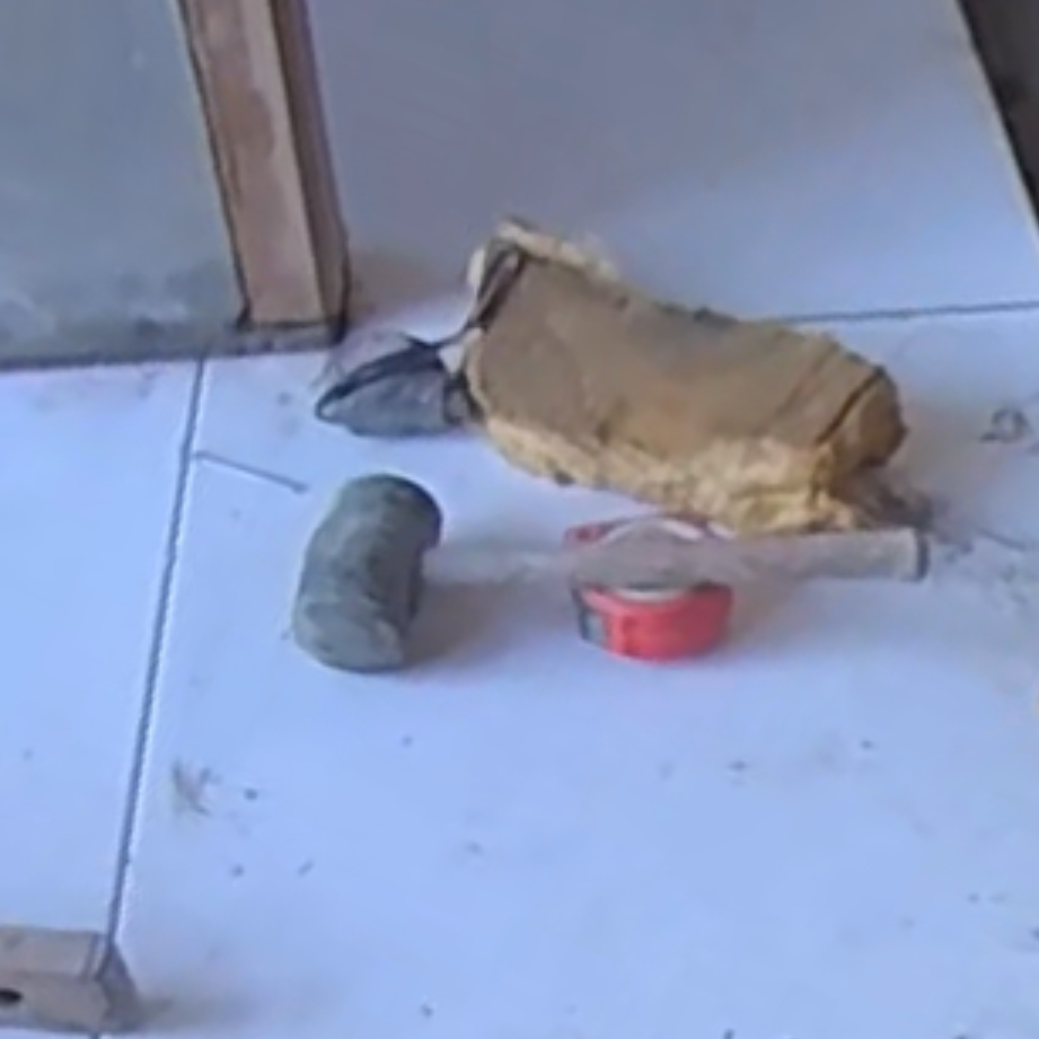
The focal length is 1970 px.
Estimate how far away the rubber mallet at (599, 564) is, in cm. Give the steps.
Edges: (323, 513), (917, 577)
Actual span ≈ 28.4 cm
Apparent span = √((917 - 323)² + (577 - 513)²) = 597 px
Depth = focal length × actual span / apparent span = 1970 × 28.4 / 597 = 93.7 cm
